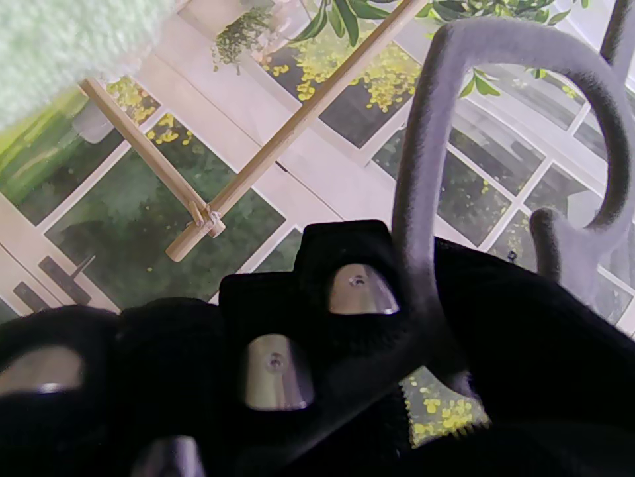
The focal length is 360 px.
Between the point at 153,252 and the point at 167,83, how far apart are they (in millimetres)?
216

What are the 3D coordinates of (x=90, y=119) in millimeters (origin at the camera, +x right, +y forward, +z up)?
(-281, 417, 148)

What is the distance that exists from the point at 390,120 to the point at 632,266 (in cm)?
36.2

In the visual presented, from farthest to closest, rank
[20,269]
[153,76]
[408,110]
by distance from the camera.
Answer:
[408,110] > [153,76] > [20,269]

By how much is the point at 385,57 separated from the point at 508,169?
0.741 feet

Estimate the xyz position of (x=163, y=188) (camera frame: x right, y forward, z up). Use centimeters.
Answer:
(-18.6, 41.7, 6.0)

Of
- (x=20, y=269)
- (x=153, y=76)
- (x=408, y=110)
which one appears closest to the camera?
(x=20, y=269)

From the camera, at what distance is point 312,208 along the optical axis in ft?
1.465

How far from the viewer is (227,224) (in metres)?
0.423

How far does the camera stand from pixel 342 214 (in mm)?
454

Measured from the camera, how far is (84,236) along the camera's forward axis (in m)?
0.398

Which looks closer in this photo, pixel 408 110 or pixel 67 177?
pixel 67 177

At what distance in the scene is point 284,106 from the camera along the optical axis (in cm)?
46.6

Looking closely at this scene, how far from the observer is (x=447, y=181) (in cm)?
49.6

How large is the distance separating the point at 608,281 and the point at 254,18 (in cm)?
57.4

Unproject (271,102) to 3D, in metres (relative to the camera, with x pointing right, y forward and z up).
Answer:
(-0.060, 0.463, 0.175)

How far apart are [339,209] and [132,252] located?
25.5 cm

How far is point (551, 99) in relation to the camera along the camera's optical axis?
0.575 meters

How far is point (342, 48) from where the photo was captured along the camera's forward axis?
50.4cm

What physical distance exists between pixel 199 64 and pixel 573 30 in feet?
1.856

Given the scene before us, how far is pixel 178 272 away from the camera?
41.0cm

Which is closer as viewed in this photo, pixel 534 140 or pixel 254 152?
pixel 254 152
